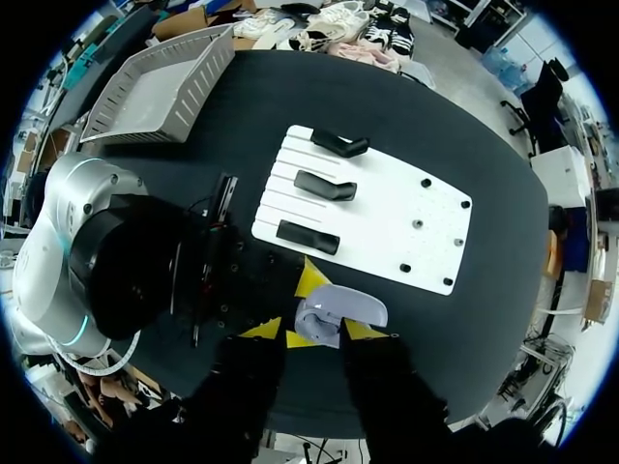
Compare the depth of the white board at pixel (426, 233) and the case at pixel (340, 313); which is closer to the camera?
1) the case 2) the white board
1
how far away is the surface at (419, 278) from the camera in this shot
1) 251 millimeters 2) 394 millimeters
1
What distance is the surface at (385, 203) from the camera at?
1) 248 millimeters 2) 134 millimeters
1
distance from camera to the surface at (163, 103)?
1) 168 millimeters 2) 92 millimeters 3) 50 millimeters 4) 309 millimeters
1
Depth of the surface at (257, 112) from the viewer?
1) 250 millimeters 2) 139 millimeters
1
